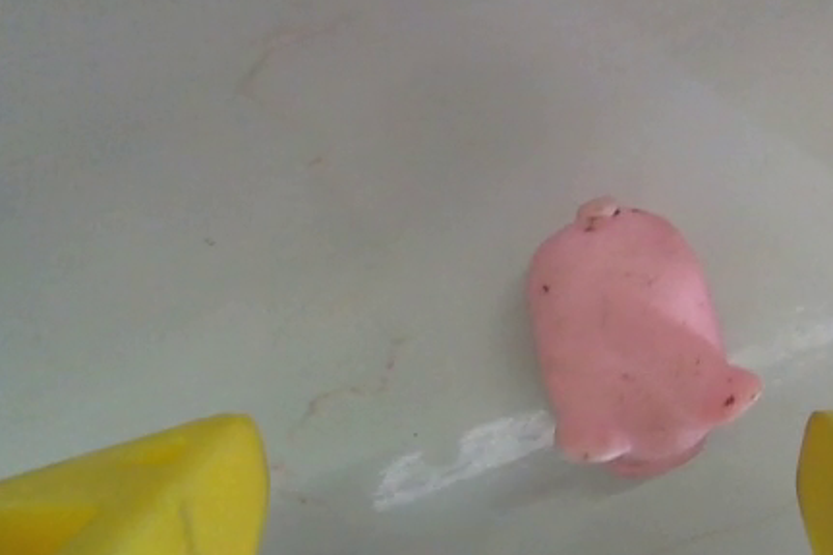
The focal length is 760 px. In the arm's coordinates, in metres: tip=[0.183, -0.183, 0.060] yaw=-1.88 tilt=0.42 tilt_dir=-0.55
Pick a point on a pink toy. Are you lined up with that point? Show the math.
Pink toy: pixel (640, 381)
Where the gripper would land: (505, 350)
Offset right in the image ≈ 0.020 m
Offset up in the image ≈ 0.000 m
Image right, in the arm's axes = (cos(yaw), sin(yaw)) = (cos(-1.88), sin(-1.88)) = (-0.304, -0.953)
Image up, in the arm's axes = (-sin(yaw), cos(yaw)) = (0.953, -0.304)
Move = offset right * image right + offset up * image up = 0.020 * (-0.304, -0.953) + 0.000 * (0.953, -0.304) = (-0.006, -0.019) m
New position = tip + move = (0.183, -0.183) + (-0.006, -0.019) = (0.177, -0.202) m
Distance to move = sqrt((-0.006)^2 + (-0.019)^2) = 0.01992 m
Lined up (within 0.02 m)? 0.01992 < 0.02, so yes
